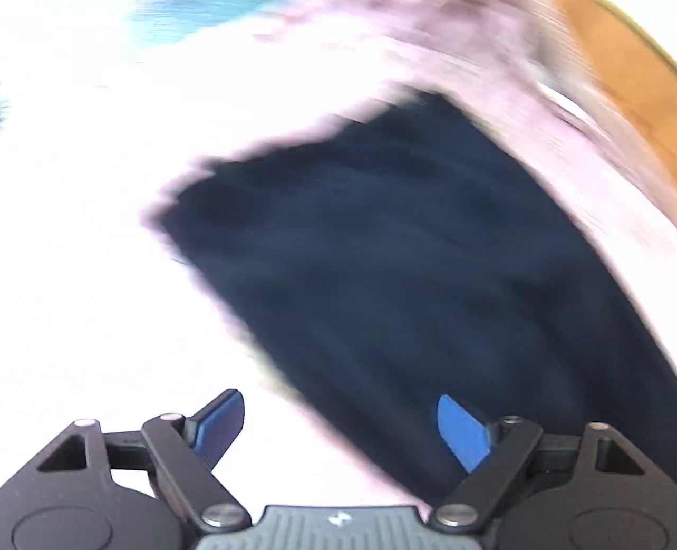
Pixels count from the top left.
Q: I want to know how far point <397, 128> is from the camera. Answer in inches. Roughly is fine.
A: 13 inches
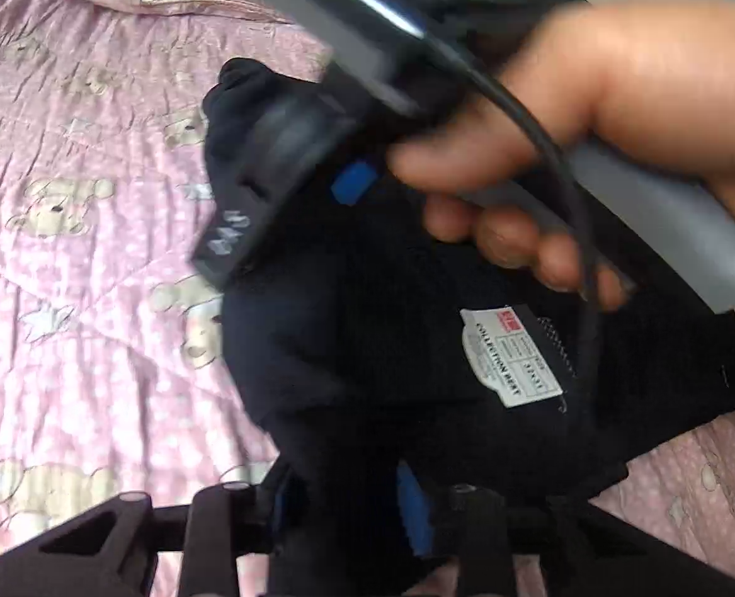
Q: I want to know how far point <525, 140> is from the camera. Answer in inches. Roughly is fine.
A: 4 inches
